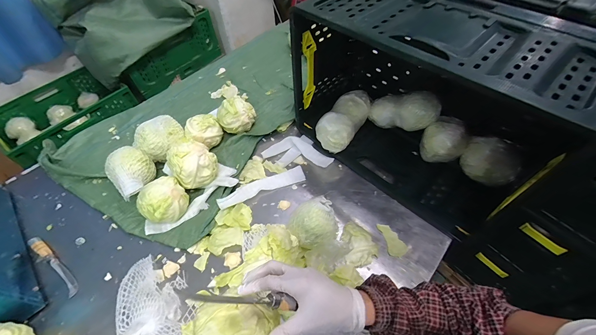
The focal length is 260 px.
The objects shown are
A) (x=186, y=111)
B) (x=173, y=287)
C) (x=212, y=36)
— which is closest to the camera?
(x=173, y=287)

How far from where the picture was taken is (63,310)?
58.9 cm

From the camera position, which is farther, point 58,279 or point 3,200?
point 3,200

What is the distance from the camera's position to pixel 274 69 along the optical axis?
1.038m

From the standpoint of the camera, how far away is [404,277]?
613 millimetres

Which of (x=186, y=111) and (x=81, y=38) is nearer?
(x=186, y=111)

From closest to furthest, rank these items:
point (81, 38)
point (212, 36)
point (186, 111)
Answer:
point (186, 111) < point (81, 38) < point (212, 36)

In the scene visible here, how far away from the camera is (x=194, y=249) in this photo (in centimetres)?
65.8

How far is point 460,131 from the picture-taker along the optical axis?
706 mm

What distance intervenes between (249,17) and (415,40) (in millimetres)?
1439

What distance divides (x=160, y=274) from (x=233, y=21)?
1518 millimetres

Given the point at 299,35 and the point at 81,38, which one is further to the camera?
the point at 81,38

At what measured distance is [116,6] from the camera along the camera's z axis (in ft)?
4.048

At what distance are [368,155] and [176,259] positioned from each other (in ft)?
1.968

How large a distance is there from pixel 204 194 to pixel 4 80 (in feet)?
4.243

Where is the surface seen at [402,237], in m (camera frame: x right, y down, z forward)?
(0.267, 0.178, 0.669)

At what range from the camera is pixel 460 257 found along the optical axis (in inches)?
45.09

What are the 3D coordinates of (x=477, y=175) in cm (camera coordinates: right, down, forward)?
(48.0, 2.2, 70.1)

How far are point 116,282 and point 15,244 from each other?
0.910ft

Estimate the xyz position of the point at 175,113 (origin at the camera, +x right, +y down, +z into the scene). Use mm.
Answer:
(-440, -194, 945)

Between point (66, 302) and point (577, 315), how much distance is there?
55.63 inches

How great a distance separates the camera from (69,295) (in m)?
0.609

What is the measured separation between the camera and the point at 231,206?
27.56 inches
